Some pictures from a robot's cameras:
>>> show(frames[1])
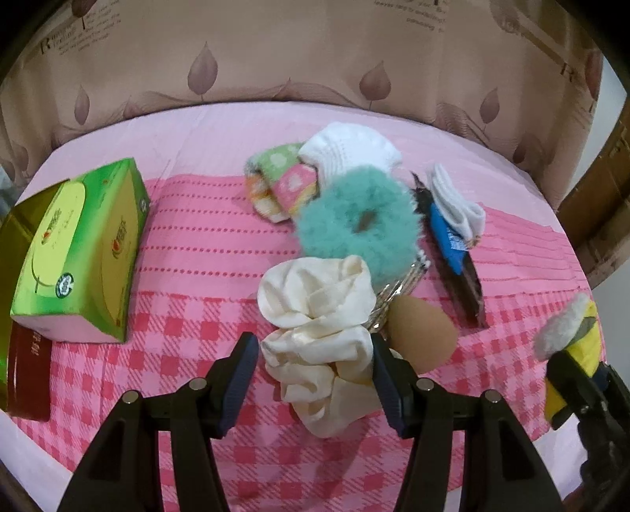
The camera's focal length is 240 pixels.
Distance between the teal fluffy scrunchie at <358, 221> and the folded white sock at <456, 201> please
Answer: Around 11.0 centimeters.
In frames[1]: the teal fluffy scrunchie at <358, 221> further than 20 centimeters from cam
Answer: Nope.
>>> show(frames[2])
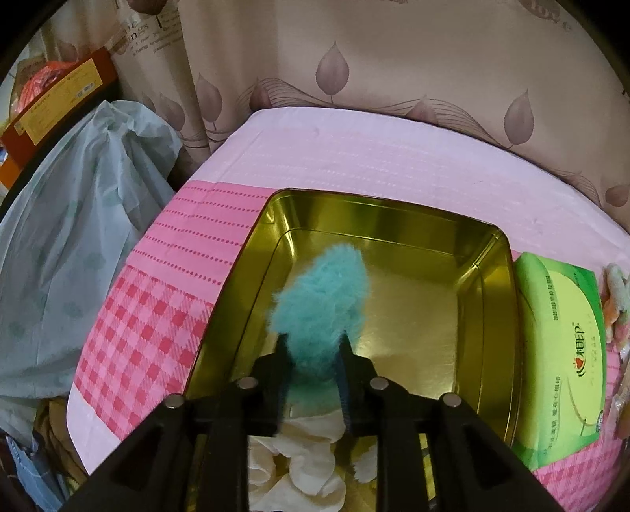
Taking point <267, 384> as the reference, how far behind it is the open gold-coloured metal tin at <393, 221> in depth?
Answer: Around 8.8 centimeters.
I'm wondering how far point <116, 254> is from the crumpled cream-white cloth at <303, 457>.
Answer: Around 64.8 centimeters.
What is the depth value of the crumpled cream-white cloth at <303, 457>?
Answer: Around 8.8 centimeters.
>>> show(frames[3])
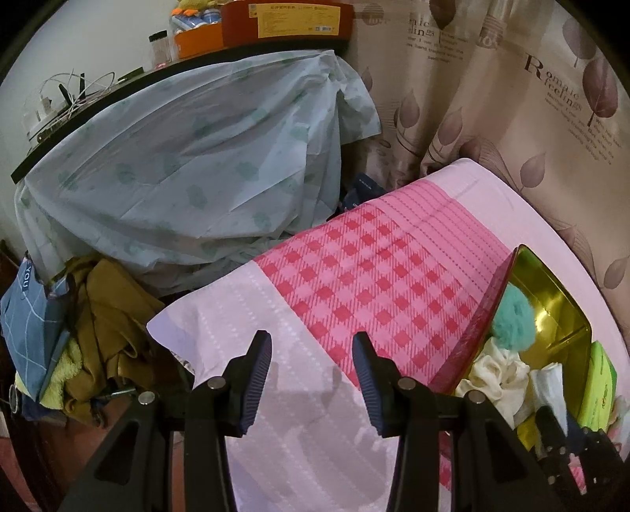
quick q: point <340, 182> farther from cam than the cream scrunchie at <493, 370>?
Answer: Yep.
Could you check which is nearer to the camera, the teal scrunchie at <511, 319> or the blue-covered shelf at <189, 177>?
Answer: The teal scrunchie.
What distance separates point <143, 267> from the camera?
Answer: Around 53.6 centimeters.
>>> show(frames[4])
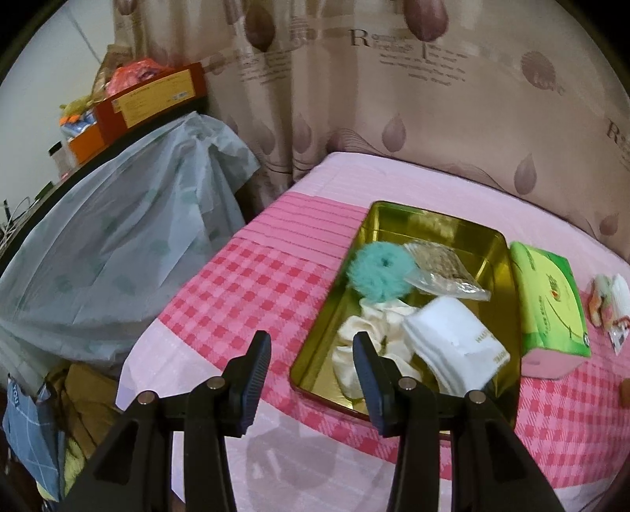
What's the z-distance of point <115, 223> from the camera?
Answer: Around 47.8 centimeters.
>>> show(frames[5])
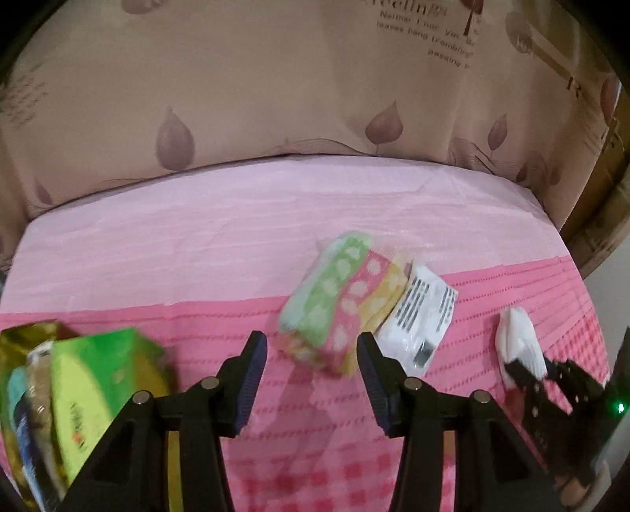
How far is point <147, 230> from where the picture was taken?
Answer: Around 23.3 centimeters.
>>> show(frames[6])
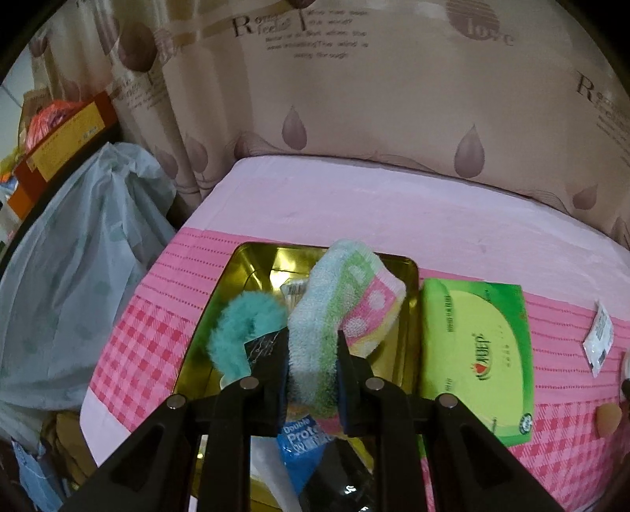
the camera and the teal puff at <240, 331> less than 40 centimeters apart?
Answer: Yep.
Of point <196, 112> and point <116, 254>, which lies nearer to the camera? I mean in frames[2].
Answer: Point <196, 112>.
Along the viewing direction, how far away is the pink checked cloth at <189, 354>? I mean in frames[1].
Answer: Around 13.4 centimeters.
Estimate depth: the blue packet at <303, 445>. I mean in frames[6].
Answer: Around 11.6 centimeters.
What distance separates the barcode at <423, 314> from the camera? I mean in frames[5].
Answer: Around 18.8 centimeters.
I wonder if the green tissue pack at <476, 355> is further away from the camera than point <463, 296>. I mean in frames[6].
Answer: Nope.
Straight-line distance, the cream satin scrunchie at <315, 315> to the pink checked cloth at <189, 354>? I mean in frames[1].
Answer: Around 8.9 centimeters.
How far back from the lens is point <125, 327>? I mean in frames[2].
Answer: Around 17.9 centimeters.
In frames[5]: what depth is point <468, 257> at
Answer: Around 25.2 centimeters.
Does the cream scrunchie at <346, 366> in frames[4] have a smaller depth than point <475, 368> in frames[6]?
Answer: Nope.
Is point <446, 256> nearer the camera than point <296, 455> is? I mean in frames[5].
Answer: Nope.
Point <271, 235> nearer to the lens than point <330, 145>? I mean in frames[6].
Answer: Yep.
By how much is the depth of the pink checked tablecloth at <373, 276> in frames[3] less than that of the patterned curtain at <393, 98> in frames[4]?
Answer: 14.3 centimeters.
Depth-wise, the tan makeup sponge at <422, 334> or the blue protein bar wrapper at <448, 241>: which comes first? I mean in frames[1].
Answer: The tan makeup sponge.
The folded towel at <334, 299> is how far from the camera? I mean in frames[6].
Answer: Around 12.6 centimeters.
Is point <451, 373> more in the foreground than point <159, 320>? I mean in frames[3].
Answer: Yep.
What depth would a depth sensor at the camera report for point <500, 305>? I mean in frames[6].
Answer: Around 14.1 centimeters.
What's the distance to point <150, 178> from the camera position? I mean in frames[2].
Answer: Around 54.5 centimeters.
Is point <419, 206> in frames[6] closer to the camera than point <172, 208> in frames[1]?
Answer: Nope.
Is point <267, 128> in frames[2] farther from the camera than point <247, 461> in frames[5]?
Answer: Yep.
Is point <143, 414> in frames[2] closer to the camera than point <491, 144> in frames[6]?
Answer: Yep.
